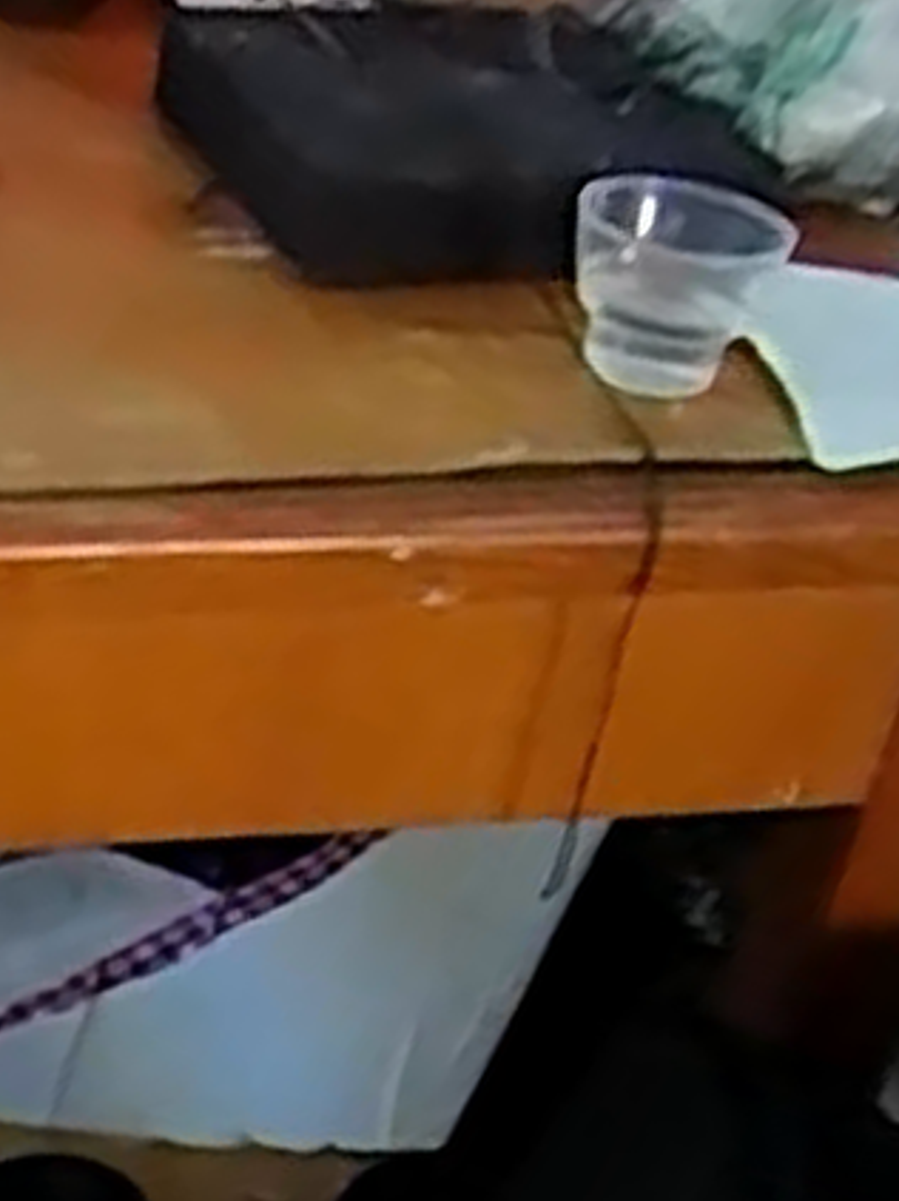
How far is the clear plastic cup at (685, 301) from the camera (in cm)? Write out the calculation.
Endpoints: (681, 178), (681, 400)
True span ≈ 5.9 cm
Apparent span = 400 - 178 = 222 px
Focal length ≈ 2270 px
Distance = focal length * true span / apparent span = 2270 * 5.9 / 222 = 60.3 cm
